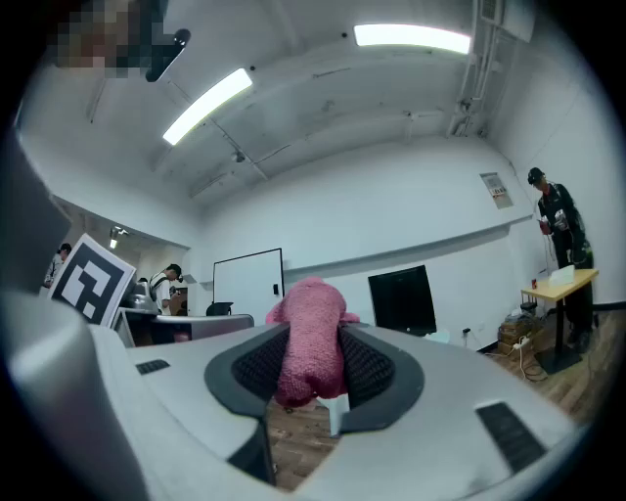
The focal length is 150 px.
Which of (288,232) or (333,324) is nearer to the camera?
(333,324)

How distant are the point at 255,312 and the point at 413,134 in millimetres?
3186

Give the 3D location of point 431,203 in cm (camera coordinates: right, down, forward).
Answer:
(133.8, -51.5, 136.9)

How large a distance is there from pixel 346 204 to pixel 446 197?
1.216 meters

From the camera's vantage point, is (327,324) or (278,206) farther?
(278,206)

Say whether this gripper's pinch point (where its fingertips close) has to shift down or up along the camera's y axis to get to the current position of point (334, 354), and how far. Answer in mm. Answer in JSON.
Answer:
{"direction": "down", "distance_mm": 18}

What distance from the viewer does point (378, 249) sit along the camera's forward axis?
4.751 ft

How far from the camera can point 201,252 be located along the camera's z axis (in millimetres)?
2306

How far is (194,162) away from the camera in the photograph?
1793 millimetres

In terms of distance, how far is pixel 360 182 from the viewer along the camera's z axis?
1691 millimetres

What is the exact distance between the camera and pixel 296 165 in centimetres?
208.2

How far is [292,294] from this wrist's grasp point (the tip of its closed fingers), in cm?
2.1

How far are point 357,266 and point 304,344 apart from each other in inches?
62.71

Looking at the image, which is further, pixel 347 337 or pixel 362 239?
pixel 362 239

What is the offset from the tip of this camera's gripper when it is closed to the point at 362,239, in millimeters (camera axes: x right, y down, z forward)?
(525, -151, 1415)

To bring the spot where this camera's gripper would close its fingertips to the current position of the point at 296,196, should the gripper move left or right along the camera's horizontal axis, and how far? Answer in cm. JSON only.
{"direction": "left", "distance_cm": 22.3}

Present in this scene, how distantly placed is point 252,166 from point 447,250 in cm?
272.3

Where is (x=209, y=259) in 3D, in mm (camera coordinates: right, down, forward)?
(-1761, 193, 2189)

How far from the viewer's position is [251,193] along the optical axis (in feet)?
7.345

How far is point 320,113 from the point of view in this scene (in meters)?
1.478

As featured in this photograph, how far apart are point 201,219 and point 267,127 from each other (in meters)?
2.176

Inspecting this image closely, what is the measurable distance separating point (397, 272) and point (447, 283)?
0.954 meters

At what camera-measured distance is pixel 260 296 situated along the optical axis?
1.553 m

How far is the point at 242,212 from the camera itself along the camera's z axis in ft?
7.182

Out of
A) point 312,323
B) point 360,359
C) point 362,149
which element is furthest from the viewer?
point 362,149

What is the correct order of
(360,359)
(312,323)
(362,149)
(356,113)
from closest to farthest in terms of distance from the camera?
(360,359) → (312,323) → (356,113) → (362,149)

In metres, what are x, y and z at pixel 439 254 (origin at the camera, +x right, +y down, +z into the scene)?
(1.387, 0.071, 1.332)
